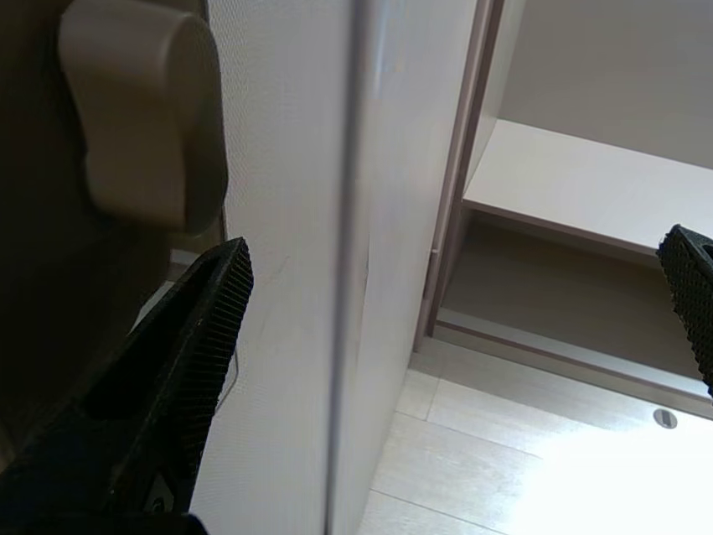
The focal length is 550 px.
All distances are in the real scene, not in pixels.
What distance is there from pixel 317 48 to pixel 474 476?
0.98 m

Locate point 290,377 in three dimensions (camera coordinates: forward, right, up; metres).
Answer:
(0.386, -0.045, -0.077)

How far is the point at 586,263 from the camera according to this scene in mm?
1520

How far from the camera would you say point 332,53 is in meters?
0.31

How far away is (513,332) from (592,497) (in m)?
0.41

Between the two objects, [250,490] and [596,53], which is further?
[596,53]

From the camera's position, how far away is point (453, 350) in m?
1.32

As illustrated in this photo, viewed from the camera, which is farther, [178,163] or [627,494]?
[627,494]

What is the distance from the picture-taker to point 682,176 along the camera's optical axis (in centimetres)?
127.0

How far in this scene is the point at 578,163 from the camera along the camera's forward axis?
1.29 metres

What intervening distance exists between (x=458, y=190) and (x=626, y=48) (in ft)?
1.97

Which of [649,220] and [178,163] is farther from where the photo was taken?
[649,220]

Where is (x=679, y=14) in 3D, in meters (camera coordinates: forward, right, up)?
(1.176, 0.740, 0.581)

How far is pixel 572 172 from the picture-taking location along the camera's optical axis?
125.6 centimetres

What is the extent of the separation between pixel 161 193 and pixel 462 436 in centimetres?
113.5

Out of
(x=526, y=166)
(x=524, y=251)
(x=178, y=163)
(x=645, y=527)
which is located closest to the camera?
(x=178, y=163)

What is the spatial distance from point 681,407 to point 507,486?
1.633ft

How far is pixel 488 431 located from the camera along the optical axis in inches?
45.03

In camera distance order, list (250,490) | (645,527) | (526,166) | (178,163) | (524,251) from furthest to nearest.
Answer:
(524,251) → (526,166) → (645,527) → (250,490) → (178,163)

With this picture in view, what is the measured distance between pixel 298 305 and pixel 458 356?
3.268ft

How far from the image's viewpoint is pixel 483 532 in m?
0.98

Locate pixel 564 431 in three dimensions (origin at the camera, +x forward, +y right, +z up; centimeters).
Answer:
(114.6, 45.7, -35.9)

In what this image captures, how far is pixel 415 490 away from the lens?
103.9cm
